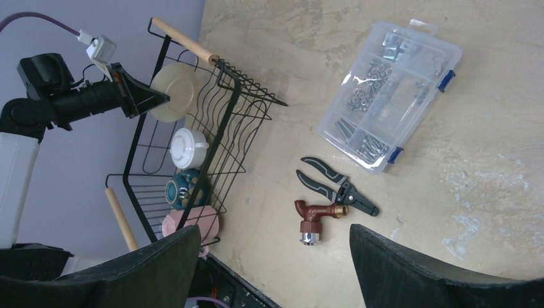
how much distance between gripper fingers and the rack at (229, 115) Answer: 37.4 cm
